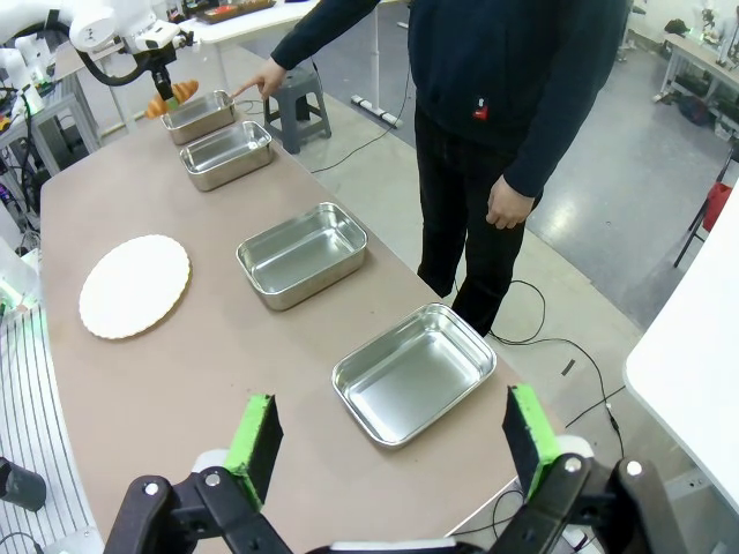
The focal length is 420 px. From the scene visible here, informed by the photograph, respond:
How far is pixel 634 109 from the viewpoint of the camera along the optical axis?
2842 mm

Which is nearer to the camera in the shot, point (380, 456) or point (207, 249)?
point (380, 456)

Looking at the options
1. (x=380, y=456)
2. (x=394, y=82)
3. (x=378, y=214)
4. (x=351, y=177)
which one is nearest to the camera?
(x=380, y=456)

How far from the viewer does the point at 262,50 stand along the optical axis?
352.6 centimetres

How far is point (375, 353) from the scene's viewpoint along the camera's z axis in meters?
0.539

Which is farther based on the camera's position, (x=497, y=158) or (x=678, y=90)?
(x=678, y=90)

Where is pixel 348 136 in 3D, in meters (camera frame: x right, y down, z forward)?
(-0.140, -0.931, 2.499)

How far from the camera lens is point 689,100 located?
280.0cm

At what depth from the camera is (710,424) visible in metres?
0.454

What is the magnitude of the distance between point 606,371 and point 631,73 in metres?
3.676

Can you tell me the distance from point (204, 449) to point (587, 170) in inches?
99.87

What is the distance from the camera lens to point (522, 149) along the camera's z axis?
2.181 feet

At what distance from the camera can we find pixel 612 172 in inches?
89.08

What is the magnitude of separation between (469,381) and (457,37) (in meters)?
0.564

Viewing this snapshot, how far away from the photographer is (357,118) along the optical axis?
103.89 inches

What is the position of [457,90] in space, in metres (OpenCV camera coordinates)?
(0.163, -0.363, 0.707)

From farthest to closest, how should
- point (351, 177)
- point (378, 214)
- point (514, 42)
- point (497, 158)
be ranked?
1. point (351, 177)
2. point (378, 214)
3. point (497, 158)
4. point (514, 42)

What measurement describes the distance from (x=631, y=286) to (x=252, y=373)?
1.827m

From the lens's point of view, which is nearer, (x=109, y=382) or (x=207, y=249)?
(x=109, y=382)

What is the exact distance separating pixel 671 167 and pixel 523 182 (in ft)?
8.416

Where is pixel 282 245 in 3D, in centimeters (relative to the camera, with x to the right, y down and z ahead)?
(-14.4, -6.5, 66.8)

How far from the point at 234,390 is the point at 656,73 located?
5.196m

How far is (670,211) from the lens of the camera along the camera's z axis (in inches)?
80.37
